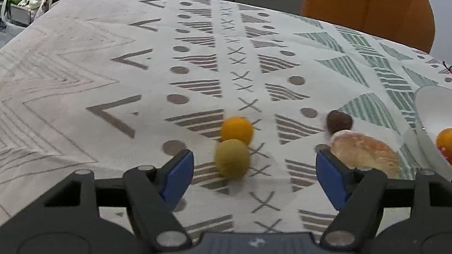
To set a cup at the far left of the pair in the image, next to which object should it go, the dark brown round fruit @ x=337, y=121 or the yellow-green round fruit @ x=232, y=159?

The yellow-green round fruit.

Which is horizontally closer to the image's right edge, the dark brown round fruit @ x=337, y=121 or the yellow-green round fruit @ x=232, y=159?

The dark brown round fruit.

